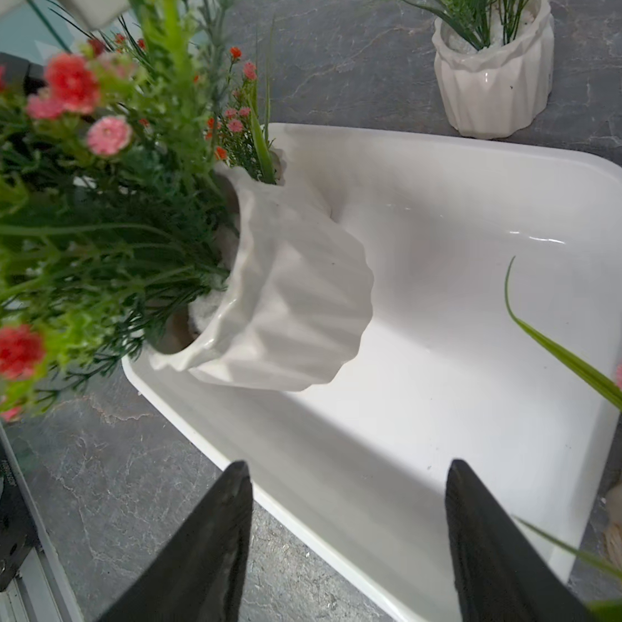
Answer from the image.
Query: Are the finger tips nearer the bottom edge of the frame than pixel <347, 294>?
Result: yes
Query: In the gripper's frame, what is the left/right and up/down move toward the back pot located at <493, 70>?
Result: 10.3 centimetres to the right; 9.3 centimetres up
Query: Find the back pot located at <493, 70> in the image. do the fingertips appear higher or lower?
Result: lower
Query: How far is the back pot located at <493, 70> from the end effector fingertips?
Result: 28.5 centimetres
